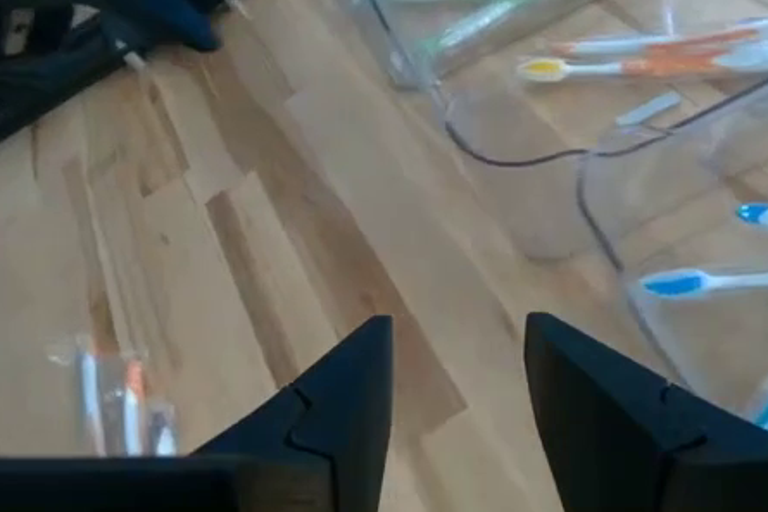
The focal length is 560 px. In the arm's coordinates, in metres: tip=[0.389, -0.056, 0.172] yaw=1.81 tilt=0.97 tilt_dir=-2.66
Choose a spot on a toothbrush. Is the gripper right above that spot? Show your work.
Toothbrush: pixel (755, 57)
Going straight down, the gripper lands at: (569, 479)
Error right in the image ≈ 0.134 m
Error up in the image ≈ 0.209 m
Image right, in the arm's axes = (cos(yaw), sin(yaw)) = (cos(1.81), sin(1.81)) = (-0.237, 0.972)
Image up, in the arm's axes = (-sin(yaw), cos(yaw)) = (-0.972, -0.237)
Move = error right × image right + error up × image up = 0.134 × (-0.237, 0.972) + 0.209 × (-0.972, -0.237) = (-0.235, 0.081) m
Goal = tip + move = (0.389, -0.056) + (-0.235, 0.081) = (0.154, 0.025) m
Length of the move = √((-0.235)² + 0.081²) = 0.249 m
Lined up (within 0.02 m)? 0.249 ≥ 0.02, so no
